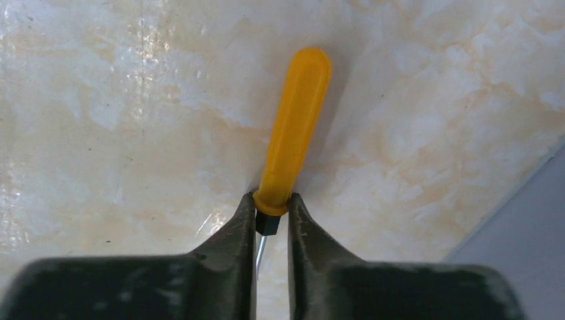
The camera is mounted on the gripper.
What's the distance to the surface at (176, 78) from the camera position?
12 centimeters
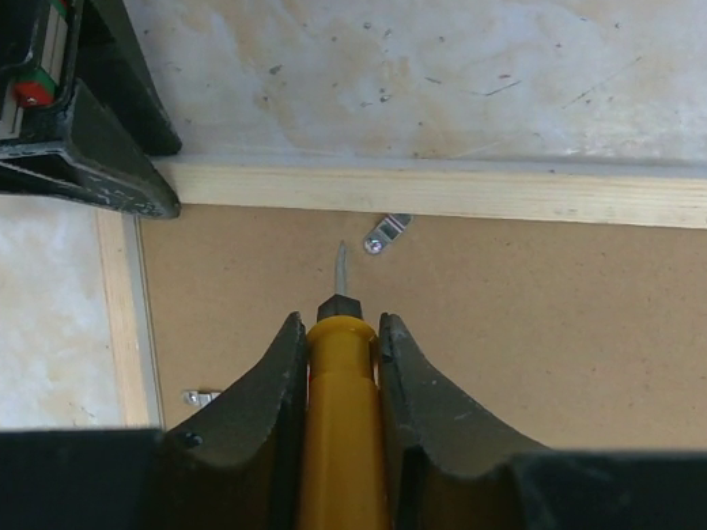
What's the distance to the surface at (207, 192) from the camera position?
22 centimeters
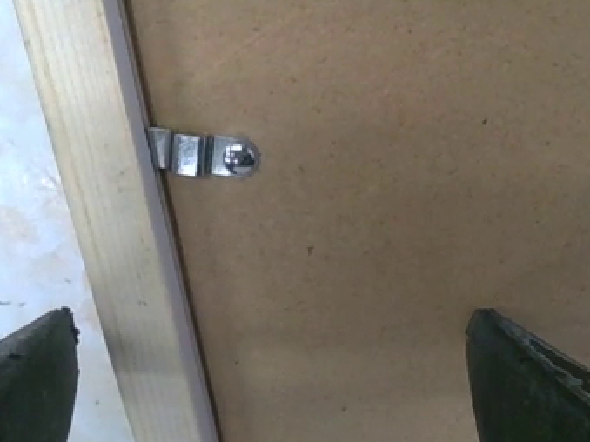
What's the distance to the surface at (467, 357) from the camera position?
15 centimeters
